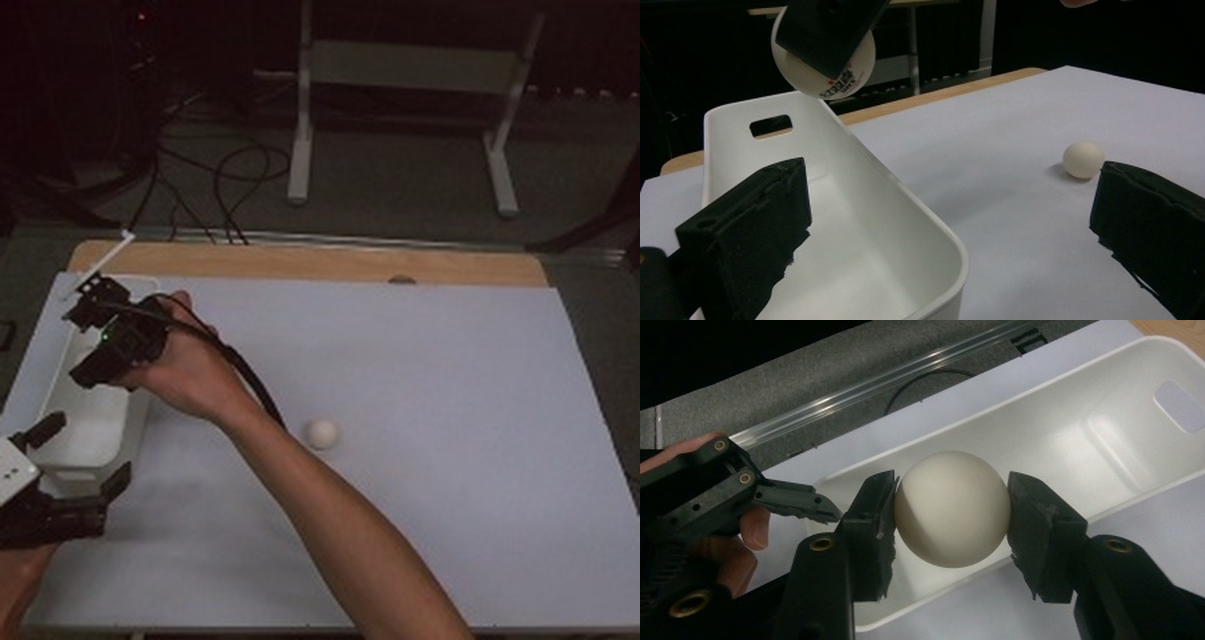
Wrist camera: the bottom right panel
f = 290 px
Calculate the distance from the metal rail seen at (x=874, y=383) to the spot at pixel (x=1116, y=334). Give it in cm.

102.8 centimetres

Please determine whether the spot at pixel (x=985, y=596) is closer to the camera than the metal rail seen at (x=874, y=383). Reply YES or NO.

YES

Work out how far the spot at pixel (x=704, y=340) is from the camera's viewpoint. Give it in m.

1.036 metres

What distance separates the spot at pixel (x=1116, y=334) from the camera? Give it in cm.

32.1 centimetres

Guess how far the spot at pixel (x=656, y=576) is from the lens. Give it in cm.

13.2 centimetres

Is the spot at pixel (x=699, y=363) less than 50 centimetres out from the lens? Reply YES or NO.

NO

